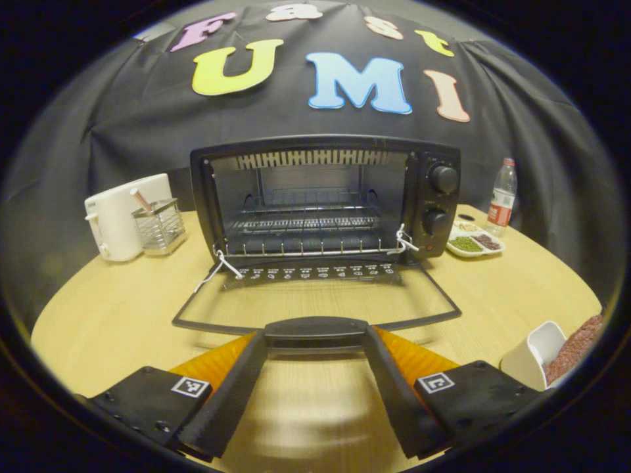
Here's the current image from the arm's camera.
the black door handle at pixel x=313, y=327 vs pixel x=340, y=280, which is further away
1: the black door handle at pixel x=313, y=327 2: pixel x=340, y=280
2: pixel x=340, y=280
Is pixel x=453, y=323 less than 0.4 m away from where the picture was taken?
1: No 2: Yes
2: Yes
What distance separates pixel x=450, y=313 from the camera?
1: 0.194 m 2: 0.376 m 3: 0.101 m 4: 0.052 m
1: 0.194 m
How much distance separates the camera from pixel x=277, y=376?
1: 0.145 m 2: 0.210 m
1: 0.145 m
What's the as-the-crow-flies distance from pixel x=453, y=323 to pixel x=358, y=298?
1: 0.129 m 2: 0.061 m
1: 0.129 m
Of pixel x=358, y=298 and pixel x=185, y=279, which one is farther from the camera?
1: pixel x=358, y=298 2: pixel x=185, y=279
2: pixel x=185, y=279
